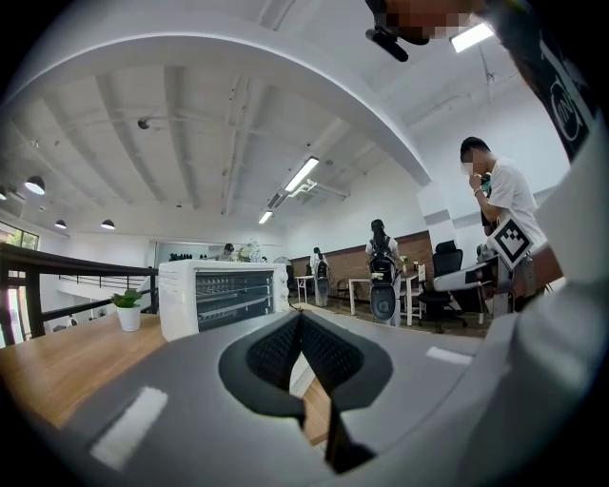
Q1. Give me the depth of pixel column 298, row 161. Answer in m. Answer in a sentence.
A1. Along the camera's viewing axis, pixel column 298, row 161 is 3.203 metres out.

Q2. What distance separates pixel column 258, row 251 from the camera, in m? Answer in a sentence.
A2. From where the picture was taken, pixel column 258, row 251 is about 0.523 metres away.

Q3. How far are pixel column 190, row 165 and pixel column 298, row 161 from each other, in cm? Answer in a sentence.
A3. The segment joining pixel column 190, row 165 and pixel column 298, row 161 has a length of 285.0 centimetres.

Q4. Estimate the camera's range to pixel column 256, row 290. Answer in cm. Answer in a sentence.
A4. Pixel column 256, row 290 has a depth from the camera of 56.8 centimetres.

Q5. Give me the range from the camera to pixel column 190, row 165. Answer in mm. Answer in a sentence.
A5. In camera coordinates, pixel column 190, row 165 has a depth of 2970 millimetres.

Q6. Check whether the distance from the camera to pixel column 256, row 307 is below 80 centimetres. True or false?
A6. true

